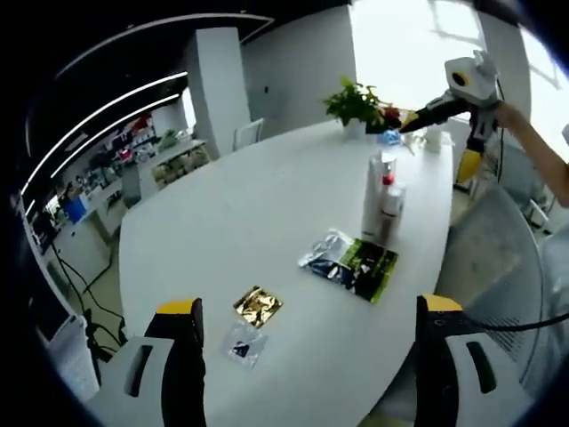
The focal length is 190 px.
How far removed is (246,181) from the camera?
693mm

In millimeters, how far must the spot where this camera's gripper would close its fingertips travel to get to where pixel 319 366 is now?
169

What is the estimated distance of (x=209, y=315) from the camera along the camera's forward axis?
273 millimetres

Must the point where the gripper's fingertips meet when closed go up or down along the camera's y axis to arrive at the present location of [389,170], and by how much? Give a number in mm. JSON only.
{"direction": "up", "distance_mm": 139}

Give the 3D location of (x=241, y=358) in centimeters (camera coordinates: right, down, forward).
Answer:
(-9.1, 20.7, 21.2)

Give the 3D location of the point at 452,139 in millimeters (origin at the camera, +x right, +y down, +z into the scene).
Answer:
(1628, -864, 1417)

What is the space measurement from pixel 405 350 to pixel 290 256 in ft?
0.893

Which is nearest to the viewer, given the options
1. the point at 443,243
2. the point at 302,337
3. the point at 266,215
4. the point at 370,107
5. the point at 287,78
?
the point at 302,337

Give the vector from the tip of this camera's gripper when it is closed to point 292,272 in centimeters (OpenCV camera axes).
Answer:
(-1.7, 4.8, 21.3)

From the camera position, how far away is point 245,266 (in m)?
0.360

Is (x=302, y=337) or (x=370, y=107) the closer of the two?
(x=302, y=337)

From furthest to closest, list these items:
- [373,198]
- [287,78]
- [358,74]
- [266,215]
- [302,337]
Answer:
[287,78]
[358,74]
[266,215]
[373,198]
[302,337]

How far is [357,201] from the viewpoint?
1.612ft

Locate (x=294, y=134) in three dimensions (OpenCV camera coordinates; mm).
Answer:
(-57, -601, 1253)

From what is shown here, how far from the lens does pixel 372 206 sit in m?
0.307

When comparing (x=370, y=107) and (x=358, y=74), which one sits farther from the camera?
(x=358, y=74)

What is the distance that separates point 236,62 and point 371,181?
9.718 ft

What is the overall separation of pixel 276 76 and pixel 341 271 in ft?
10.258

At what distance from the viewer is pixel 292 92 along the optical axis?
238.2 cm

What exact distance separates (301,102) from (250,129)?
1.637 metres

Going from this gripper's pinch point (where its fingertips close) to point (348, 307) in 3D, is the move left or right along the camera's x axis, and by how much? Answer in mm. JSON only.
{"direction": "right", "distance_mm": 75}

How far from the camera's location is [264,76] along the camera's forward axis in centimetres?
241.8

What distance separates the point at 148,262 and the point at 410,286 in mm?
627

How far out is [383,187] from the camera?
0.309 m

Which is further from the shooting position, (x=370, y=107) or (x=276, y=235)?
(x=370, y=107)

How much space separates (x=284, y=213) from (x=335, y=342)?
0.337 m

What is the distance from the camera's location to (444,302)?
80mm
